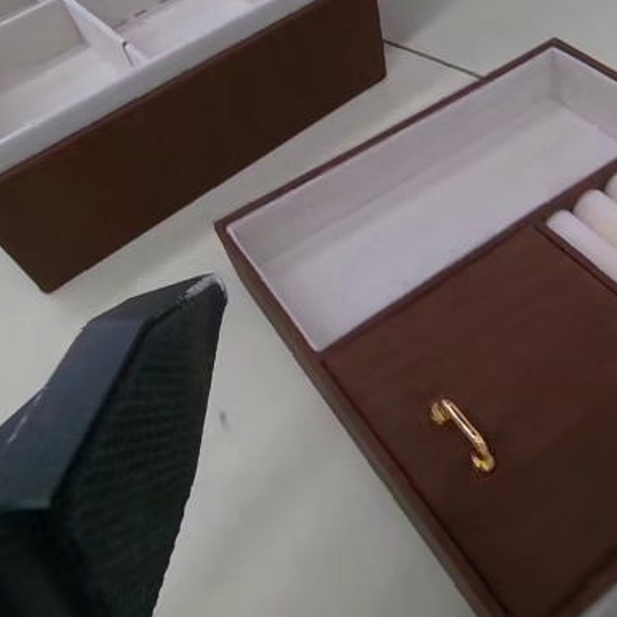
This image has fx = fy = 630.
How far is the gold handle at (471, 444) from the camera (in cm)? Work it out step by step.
True size ~ 2.0 cm
Edge pixels: (436, 403), (493, 468)
Apparent size = sqrt((493 - 436)**2 + (468 - 403)**2) = 86 px
Depth = focal length * true size / apparent size = 630 * 2.0 / 86 = 14.7 cm
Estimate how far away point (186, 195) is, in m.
0.240
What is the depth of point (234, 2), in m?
0.317
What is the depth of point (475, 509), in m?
0.140
